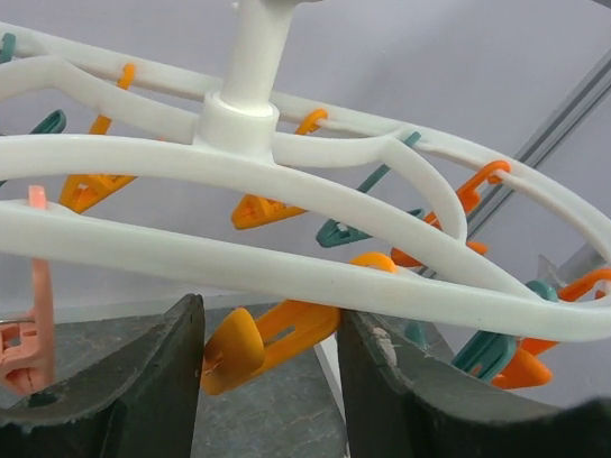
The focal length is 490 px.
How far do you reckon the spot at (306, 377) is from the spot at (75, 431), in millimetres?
roughly 642 mm
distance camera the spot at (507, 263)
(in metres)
roughly 0.805 m
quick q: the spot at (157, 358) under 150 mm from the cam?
yes
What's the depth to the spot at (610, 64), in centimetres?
roughly 66.3 cm
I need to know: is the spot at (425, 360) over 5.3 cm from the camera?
yes
